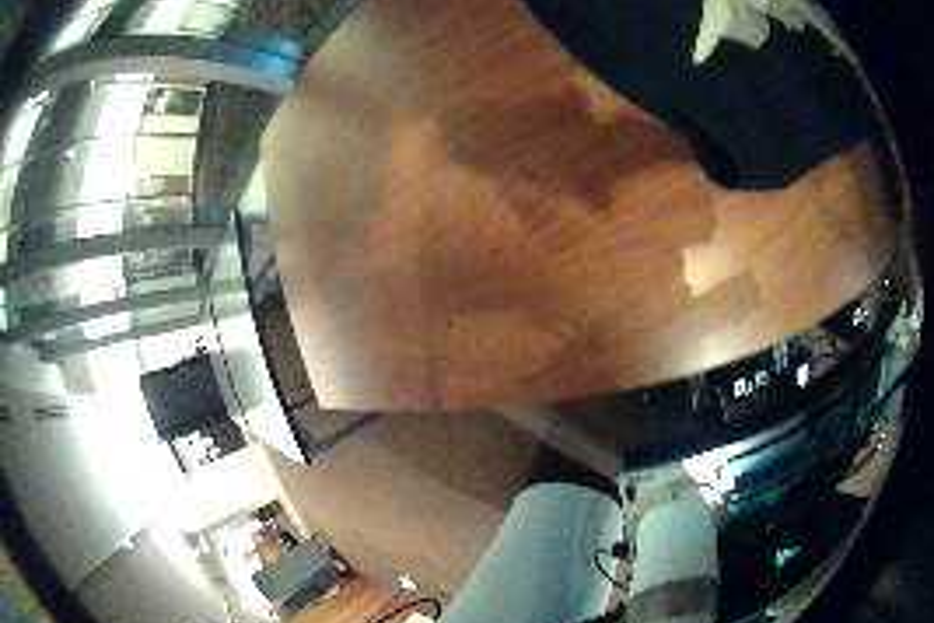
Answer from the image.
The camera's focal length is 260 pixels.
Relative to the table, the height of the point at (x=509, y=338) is 0.000 m.
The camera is 0.207 m above the table.
